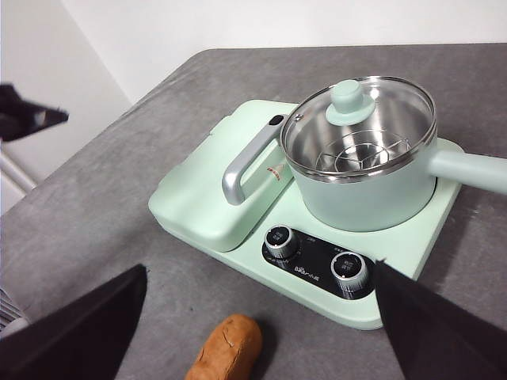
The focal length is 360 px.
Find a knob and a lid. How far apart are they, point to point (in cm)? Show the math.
Knob: at (349, 269), depth: about 34.1 cm
Lid: at (363, 127), depth: about 37.0 cm
Offset in the image plane: about 14.3 cm
Depth offset = 37.0 - 34.1 = 2.9 cm
Straight-line distance = sqrt(offset in the image plane^2 + depth offset^2) = sqrt(14.3^2 + 2.9^2) = 14.6 cm
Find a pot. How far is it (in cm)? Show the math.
Pixel: (375, 148)
Edges: (338, 83), (380, 229)
Span in the image = sqrt((380 - 338)^2 + (229 - 83)^2) = 152 px
Physical span: about 15.5 cm
Distance = focal length * physical span / span in the image = 360 * 15.5 / 152 = 36.7 cm
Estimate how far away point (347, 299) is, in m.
0.339
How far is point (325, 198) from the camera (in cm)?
36.8
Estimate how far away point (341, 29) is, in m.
0.773
